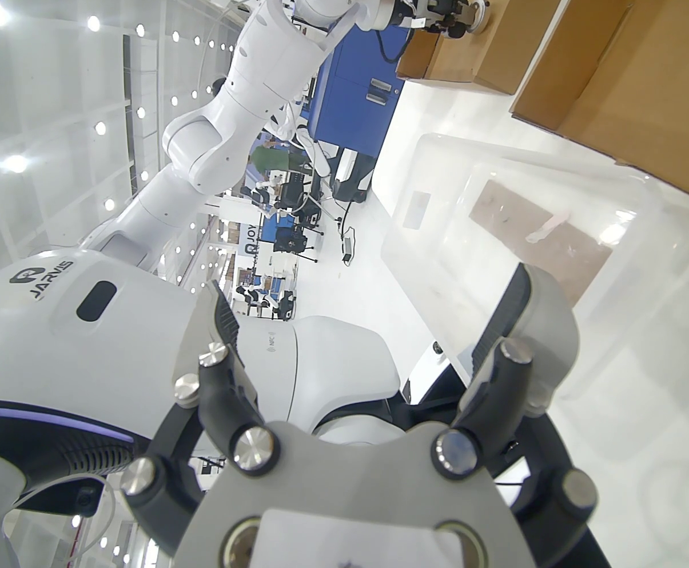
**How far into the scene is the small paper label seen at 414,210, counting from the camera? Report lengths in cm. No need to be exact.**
41 cm

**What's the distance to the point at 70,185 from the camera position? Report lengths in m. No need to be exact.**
3.35 m

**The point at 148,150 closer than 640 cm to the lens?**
yes

